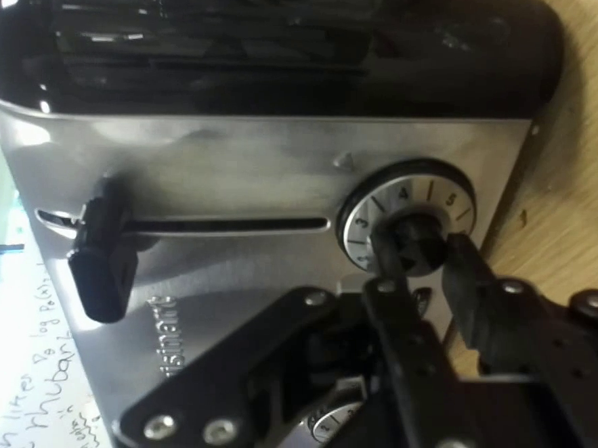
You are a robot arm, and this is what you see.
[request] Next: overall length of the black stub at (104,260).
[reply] 3 cm
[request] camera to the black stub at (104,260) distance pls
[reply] 13 cm
